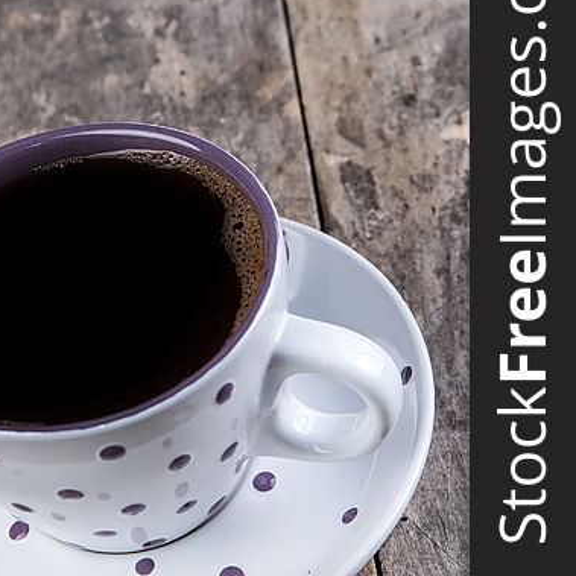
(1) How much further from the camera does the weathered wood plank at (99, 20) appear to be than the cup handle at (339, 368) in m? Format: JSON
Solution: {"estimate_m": 0.174}
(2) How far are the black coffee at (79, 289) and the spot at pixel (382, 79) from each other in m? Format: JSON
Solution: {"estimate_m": 0.146}
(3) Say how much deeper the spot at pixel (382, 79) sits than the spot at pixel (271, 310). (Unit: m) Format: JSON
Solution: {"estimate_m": 0.141}
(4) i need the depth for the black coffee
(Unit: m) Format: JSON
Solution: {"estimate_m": 0.447}
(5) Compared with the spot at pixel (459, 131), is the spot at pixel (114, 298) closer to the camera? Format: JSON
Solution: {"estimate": true}
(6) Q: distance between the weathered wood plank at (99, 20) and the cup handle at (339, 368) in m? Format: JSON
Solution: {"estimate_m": 0.200}
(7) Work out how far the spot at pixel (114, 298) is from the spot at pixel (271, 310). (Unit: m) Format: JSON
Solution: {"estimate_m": 0.039}
